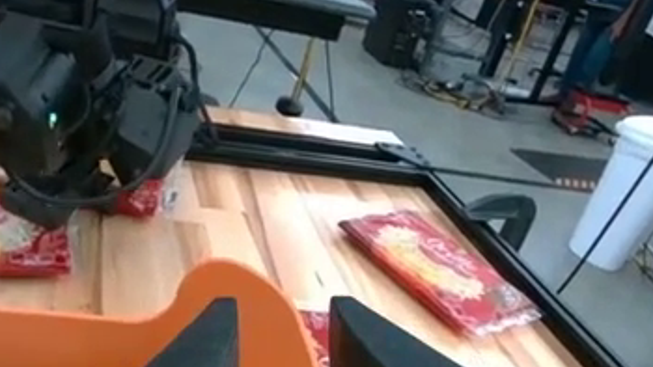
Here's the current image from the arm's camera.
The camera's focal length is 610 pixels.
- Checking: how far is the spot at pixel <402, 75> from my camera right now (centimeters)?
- Roughly 499.4cm.
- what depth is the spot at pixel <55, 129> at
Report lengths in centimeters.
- It's about 33.5cm away.
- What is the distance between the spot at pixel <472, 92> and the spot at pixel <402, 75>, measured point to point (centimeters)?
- 55.6cm or so.
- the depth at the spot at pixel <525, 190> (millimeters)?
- Roughly 3392mm.
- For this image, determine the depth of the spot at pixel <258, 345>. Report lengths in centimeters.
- Roughly 27.7cm.
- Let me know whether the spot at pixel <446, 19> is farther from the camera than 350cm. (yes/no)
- yes
